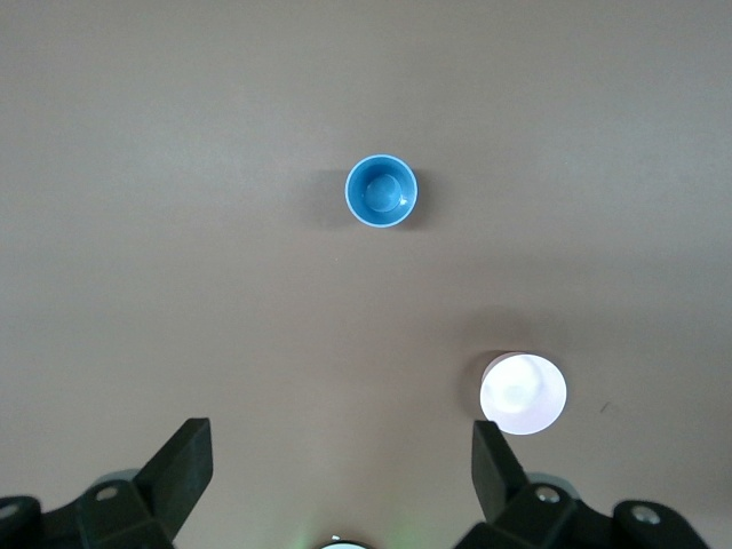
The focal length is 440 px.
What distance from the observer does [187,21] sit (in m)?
0.581

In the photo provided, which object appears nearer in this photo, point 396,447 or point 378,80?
point 378,80

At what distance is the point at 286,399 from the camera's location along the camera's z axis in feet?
2.189

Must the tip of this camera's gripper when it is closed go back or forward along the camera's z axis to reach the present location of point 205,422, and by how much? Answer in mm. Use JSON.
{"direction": "back", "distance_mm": 19}

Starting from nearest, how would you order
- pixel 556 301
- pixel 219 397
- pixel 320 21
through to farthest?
pixel 320 21 < pixel 556 301 < pixel 219 397

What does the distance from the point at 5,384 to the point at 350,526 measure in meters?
0.581

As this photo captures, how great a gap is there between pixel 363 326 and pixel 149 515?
55.2 centimetres

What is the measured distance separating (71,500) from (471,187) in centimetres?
79.4

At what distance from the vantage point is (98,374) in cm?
67.2

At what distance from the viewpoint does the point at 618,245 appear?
61.0 cm

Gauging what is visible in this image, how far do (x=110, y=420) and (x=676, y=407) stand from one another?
33.72 inches

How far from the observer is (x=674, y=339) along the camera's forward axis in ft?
2.064

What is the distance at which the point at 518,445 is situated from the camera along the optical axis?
0.666m

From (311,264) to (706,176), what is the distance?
54.8cm

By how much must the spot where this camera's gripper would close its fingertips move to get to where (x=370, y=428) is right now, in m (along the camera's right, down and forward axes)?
(0.011, 0.163, 0.506)

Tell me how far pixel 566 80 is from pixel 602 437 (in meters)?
0.512

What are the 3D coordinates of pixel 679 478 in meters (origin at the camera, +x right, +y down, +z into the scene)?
(0.470, 0.302, 0.665)

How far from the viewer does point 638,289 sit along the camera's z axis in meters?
0.619

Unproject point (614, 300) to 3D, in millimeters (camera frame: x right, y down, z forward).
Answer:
(347, 29, 623)

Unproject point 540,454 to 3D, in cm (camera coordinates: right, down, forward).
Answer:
(25.9, 26.5, 66.7)

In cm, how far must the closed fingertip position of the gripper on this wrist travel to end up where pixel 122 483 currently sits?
7.6

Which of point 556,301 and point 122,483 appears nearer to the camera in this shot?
point 122,483

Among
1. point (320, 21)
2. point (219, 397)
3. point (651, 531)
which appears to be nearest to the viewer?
point (651, 531)

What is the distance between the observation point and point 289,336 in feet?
2.134

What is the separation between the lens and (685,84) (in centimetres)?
57.1

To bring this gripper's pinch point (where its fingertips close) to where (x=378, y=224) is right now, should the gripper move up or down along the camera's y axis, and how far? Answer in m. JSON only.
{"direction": "up", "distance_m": 0.130}

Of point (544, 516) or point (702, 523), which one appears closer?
point (544, 516)
